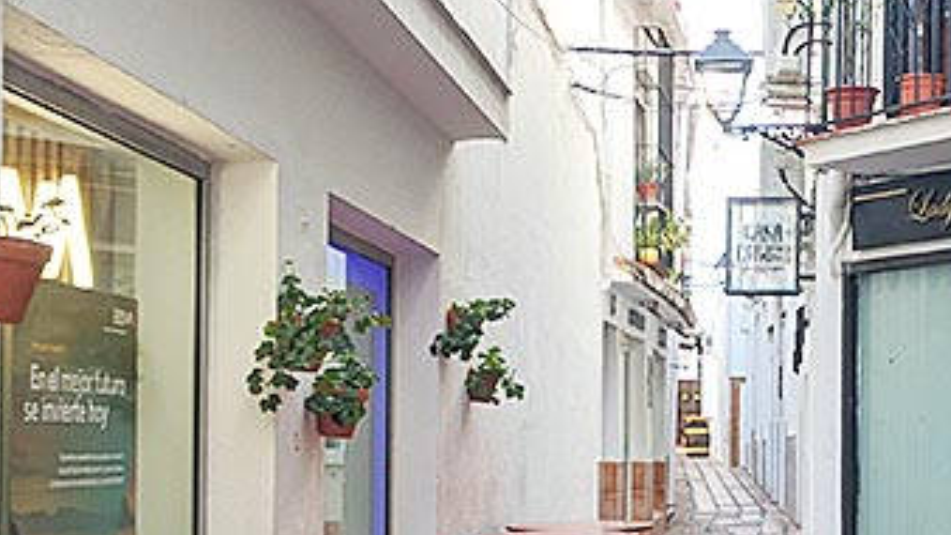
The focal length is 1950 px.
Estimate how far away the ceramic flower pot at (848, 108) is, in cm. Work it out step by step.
Edges: (823, 96), (878, 95)
Real size ≈ 35.4 cm
Size in pixels = √((878 − 823)² + (96 − 95)²) = 55 px
Distance = focal length × real size / size in pixels = 1950 × 35.4 / 55 = 1255.1 cm
